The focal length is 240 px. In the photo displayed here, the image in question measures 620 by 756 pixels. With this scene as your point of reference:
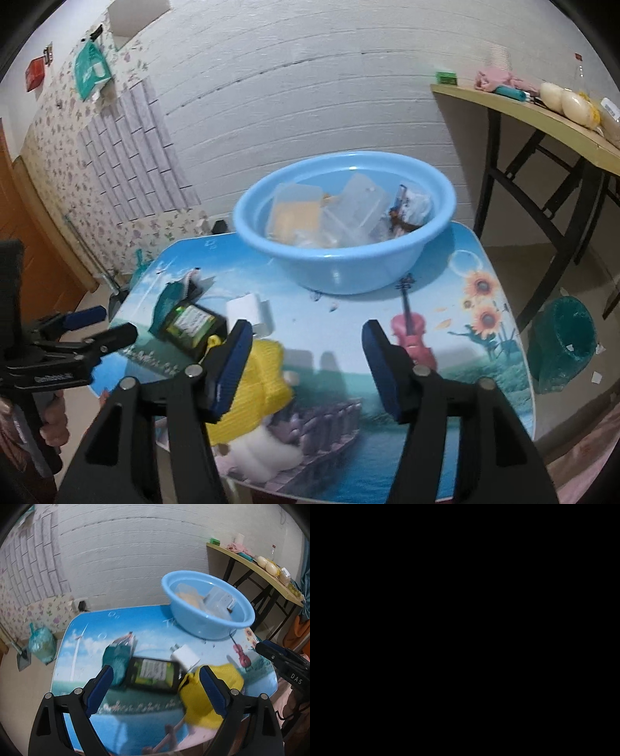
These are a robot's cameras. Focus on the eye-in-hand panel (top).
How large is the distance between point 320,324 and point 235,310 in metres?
0.092

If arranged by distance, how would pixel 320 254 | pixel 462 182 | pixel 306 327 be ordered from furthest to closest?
pixel 462 182, pixel 306 327, pixel 320 254

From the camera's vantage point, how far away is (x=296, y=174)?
1.151 ft

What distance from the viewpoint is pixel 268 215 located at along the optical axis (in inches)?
12.29

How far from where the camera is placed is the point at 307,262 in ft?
0.590

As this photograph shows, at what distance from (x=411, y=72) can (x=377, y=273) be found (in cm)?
65.3

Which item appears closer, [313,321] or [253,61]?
[313,321]

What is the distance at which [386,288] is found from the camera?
256 mm

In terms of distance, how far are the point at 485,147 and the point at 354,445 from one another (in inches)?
34.84

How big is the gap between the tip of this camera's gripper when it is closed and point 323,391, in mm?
95

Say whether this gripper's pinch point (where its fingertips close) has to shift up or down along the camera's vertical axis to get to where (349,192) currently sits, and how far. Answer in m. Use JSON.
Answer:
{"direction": "up", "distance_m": 0.114}

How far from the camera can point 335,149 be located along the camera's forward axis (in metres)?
0.691

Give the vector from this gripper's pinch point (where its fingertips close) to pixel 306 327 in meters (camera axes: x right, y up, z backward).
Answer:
(-0.003, -0.032, -0.112)

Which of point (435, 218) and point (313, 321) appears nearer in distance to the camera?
point (435, 218)

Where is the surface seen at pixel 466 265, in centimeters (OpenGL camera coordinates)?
(19.9, -0.5, -25.1)

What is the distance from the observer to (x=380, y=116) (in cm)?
59.2

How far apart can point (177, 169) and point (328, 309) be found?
33.78 inches

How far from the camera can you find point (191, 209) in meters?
0.912

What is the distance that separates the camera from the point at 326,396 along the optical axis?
0.180m

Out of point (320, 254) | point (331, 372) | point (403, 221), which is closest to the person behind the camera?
point (320, 254)

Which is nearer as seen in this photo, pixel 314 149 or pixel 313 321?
pixel 313 321

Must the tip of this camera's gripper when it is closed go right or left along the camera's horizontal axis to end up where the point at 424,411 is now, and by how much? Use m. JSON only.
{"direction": "right", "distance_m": 0.032}

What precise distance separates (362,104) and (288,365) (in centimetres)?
69.0

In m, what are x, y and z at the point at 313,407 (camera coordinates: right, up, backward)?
(0.005, -0.124, -0.174)

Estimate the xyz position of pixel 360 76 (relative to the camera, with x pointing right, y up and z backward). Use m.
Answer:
(0.152, 0.525, -0.515)

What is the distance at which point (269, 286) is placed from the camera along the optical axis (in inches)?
11.80

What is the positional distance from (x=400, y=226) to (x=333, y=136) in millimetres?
520
